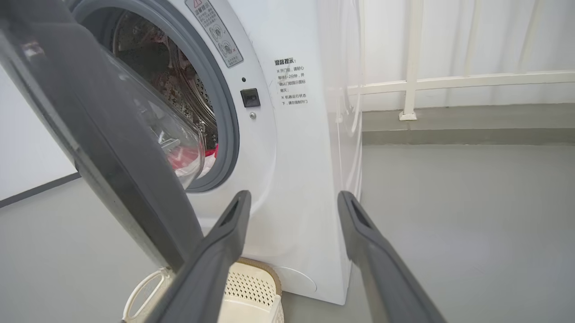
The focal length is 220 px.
**Which lies at the greater depth: point (488,82) or the grey gasket located at (225,111)?**
point (488,82)

**Could you work out the distance between the grey gasket located at (225,111) and point (345,171)? I need it in cm. Roughly is fine.**
around 21 cm

**Which has the larger depth value, point (51,13) or point (367,194)?**
point (367,194)

**How far is point (345,171) from where the picture was taken? I need it in cm. Roughly is fine.**
around 36 cm

**Please compare point (503,202) and point (254,101) and say which is nearer to the camera.**
point (254,101)

